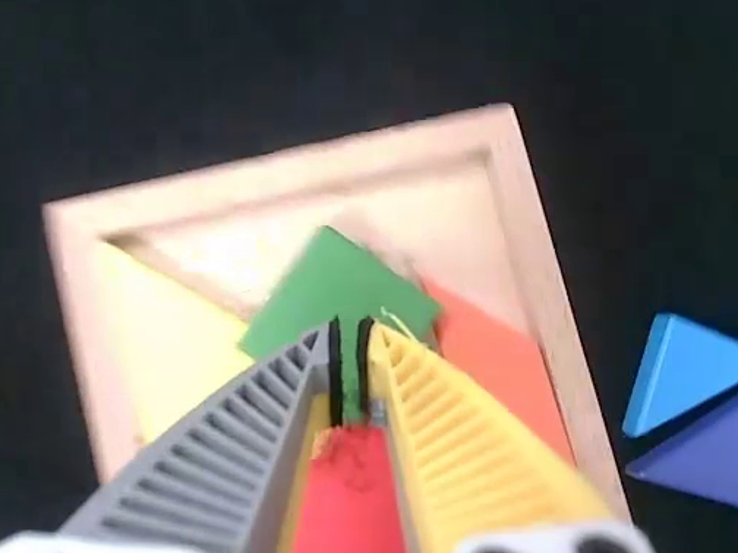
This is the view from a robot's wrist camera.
### Compute the depth of the spot at pixel (475,325) in camera coordinates. I need it in mm.
Approximately 176 mm.

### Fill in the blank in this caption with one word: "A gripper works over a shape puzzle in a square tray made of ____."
Wood

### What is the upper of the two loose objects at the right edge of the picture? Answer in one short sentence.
It is a light blue puzzle piece.

### Which is closer: the spot at pixel (273,546), the green square at pixel (340,281)?
The spot at pixel (273,546).

### how far away is the point at pixel (164,353) from the camera in this shot
I need it in mm.
Approximately 166 mm.

### Looking at this photo, what's the depth of the spot at pixel (359,27)? I need it in mm.
Approximately 185 mm.

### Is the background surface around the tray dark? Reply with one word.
Yes

